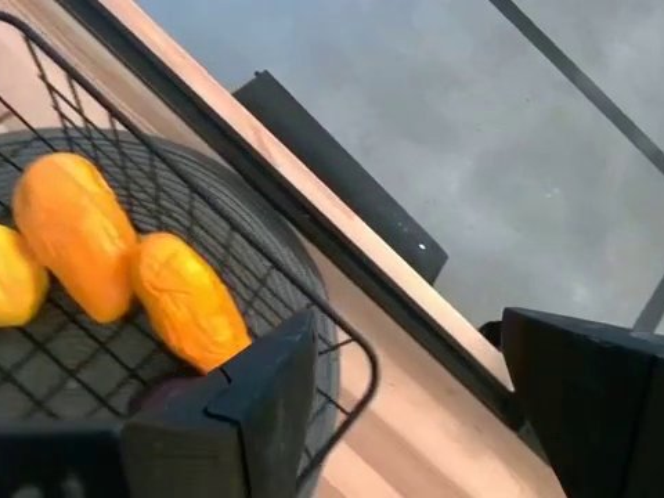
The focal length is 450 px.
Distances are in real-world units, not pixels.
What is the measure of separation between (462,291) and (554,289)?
1.015 feet

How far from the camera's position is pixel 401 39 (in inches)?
56.21

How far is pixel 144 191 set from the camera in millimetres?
357

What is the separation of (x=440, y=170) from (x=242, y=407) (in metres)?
1.353

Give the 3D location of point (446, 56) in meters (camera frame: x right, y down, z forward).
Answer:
(0.377, -0.636, 1.444)

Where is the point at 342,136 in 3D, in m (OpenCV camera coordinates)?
(0.033, -0.329, 1.311)

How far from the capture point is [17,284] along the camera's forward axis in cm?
29.5

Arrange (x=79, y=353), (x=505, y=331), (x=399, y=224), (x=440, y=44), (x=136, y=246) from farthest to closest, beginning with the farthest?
(x=440, y=44) → (x=399, y=224) → (x=79, y=353) → (x=136, y=246) → (x=505, y=331)

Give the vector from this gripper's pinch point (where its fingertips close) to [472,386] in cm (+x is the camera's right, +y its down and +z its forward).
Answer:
(9.7, 9.6, 25.7)

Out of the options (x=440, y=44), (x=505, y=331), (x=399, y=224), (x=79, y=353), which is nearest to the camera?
(x=505, y=331)

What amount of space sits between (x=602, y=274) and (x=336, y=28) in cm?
114.8

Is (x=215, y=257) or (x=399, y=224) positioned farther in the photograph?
(x=399, y=224)

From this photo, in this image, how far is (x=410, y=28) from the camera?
1.443 meters

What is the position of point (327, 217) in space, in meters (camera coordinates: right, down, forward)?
(-0.003, -0.025, 0.363)

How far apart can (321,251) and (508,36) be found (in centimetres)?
149.5

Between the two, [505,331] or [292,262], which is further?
[292,262]

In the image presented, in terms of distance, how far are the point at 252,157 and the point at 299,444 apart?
0.995 ft

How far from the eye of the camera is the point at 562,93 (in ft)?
4.910

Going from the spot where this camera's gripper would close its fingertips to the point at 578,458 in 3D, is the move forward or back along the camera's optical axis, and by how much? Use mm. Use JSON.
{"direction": "back", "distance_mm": 36}

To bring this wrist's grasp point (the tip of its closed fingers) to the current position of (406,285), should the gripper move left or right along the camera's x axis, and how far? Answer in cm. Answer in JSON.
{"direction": "right", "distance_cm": 4.1}

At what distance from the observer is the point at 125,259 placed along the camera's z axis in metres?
0.303

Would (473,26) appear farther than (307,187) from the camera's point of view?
Yes

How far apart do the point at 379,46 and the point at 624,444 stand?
150.8 centimetres

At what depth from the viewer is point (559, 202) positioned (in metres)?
1.398

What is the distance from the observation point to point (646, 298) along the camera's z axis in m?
1.375

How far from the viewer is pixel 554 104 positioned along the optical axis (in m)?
1.479

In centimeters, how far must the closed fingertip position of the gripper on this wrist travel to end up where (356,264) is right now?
25.9
